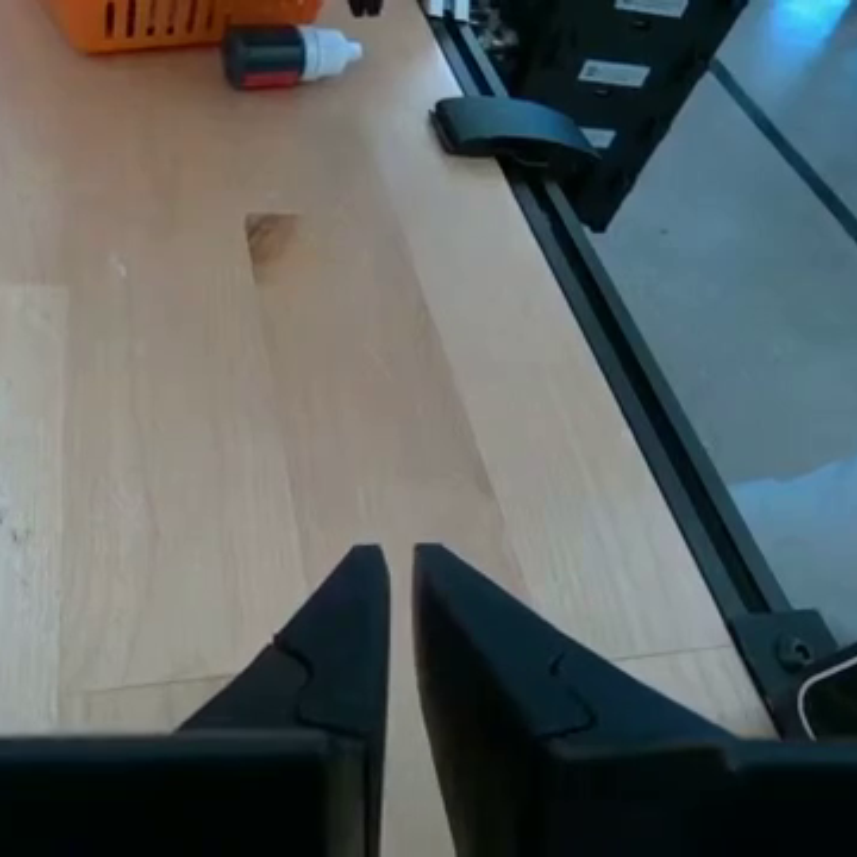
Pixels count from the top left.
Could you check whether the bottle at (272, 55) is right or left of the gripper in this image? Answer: Left
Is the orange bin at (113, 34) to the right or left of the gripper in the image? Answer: Left
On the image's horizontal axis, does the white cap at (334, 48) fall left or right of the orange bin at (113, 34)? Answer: Right
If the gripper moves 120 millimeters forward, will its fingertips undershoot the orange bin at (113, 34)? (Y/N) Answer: Y
